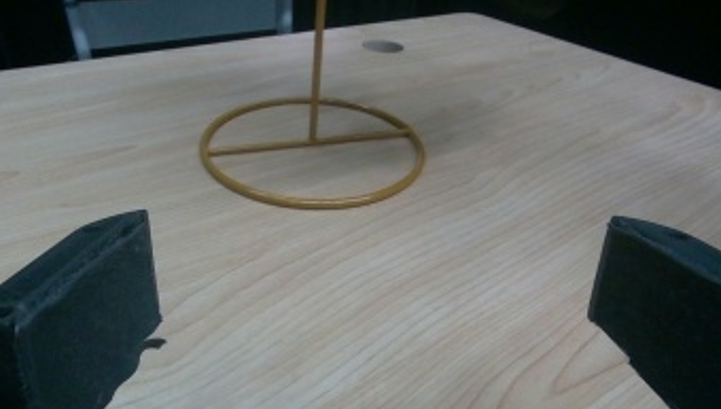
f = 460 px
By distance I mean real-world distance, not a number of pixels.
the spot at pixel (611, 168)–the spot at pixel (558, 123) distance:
7.3 cm
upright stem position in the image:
(317, 47)
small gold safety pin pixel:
not found
